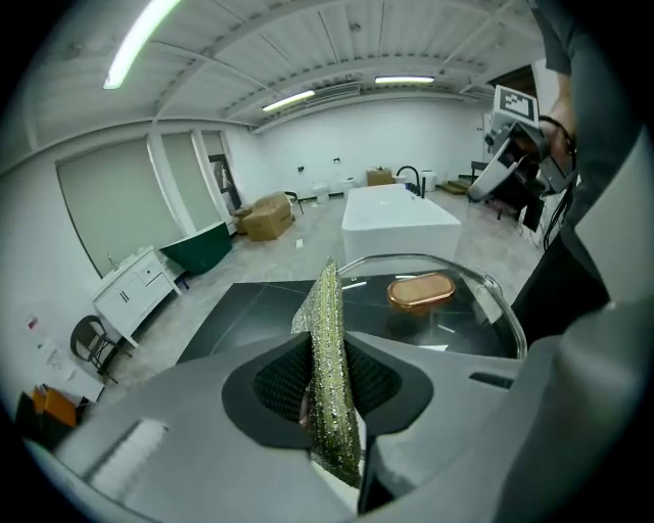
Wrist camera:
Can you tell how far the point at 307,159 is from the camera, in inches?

166.0 inches

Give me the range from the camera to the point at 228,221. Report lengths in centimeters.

317.8 centimeters

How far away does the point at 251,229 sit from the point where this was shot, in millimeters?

2597 millimeters

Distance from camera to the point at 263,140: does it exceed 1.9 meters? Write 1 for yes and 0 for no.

1

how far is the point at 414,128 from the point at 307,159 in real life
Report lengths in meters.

3.224 meters

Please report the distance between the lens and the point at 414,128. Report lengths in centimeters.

307.5 centimeters

